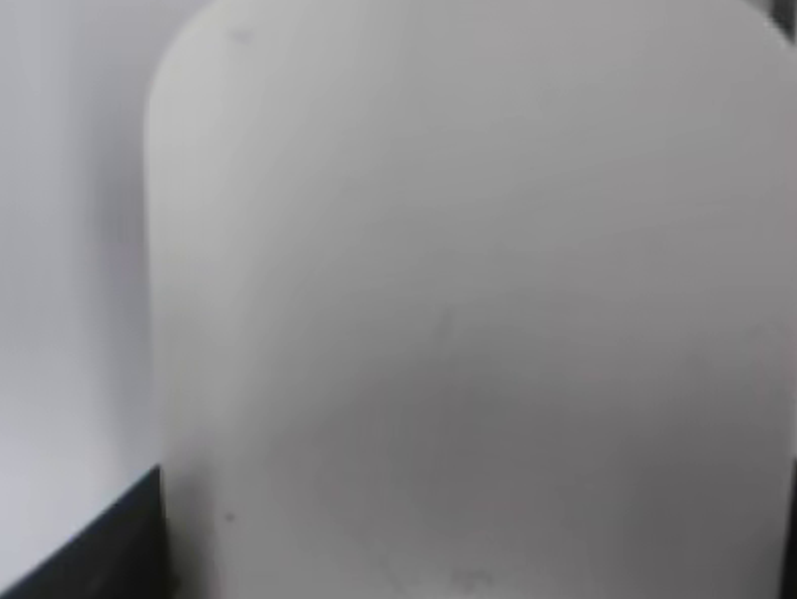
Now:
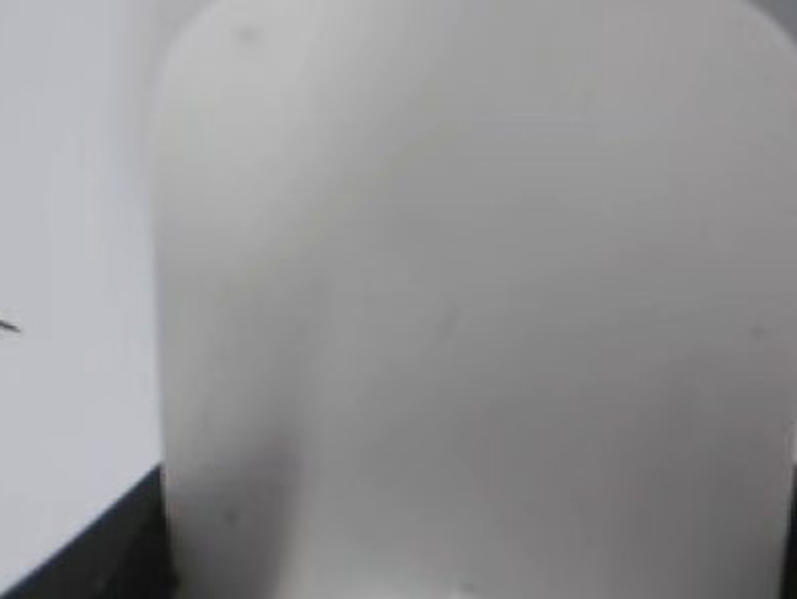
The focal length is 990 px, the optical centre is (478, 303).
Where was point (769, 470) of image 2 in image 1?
moved
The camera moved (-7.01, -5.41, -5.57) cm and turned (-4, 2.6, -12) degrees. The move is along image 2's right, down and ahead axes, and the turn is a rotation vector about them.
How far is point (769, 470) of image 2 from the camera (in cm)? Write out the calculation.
Match in image 1: it moved, so can't triangulate
Estimated depth ≈ 9.9 cm
